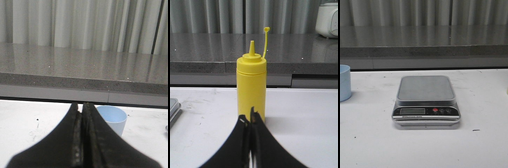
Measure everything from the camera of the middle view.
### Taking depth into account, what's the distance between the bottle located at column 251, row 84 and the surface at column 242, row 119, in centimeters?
~22.8 centimeters

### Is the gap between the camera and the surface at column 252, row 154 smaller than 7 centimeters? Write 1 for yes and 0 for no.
0

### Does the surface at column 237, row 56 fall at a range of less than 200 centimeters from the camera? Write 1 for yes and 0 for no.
1

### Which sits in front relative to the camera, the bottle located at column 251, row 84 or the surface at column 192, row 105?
The nearer one is the bottle located at column 251, row 84.

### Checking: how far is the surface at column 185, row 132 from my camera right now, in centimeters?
Roughly 38.8 centimeters from the viewpoint.

